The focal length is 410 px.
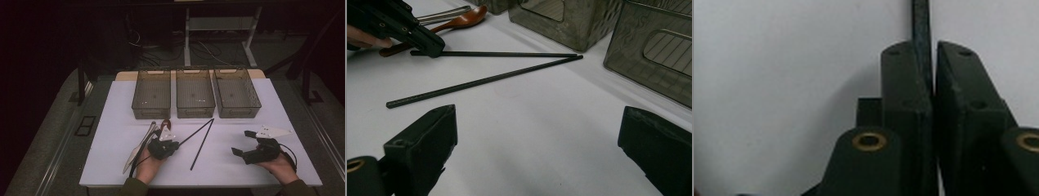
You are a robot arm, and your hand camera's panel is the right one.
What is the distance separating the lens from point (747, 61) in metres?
0.12

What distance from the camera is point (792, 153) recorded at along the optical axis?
0.11 m

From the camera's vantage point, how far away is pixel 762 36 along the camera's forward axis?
0.12m

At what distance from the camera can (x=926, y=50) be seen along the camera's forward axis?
0.379 ft

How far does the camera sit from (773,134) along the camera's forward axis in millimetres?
113

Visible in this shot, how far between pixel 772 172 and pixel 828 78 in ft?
0.10

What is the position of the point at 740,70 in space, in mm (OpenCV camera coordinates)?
(-36, -8, 120)

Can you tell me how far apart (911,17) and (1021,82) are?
0.04 meters

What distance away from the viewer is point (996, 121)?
6.7 centimetres

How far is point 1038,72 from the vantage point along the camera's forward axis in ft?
0.39

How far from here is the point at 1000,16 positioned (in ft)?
0.41

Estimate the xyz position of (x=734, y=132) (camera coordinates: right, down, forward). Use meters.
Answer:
(-0.035, 0.009, 0.114)

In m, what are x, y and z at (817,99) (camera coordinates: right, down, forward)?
(-0.014, 0.000, 0.117)

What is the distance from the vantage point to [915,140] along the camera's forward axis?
7.3 centimetres
